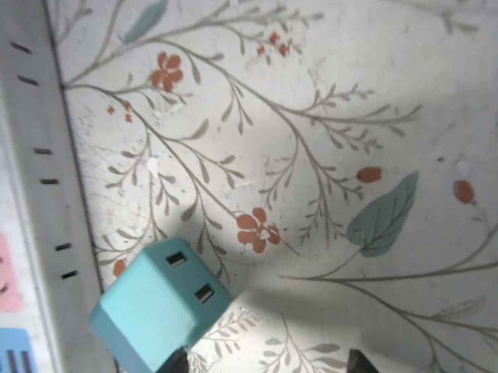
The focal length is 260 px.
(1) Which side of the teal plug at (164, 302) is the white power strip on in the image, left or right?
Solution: Left
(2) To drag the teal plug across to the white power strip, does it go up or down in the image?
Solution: Up
